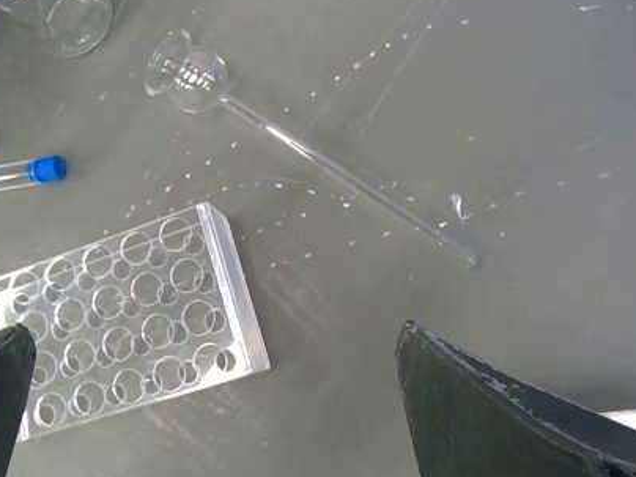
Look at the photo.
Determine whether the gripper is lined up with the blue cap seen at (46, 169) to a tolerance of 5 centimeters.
nope
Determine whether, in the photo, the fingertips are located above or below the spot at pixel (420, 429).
above
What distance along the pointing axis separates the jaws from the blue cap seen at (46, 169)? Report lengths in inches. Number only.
6.1
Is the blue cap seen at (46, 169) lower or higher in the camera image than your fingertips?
higher
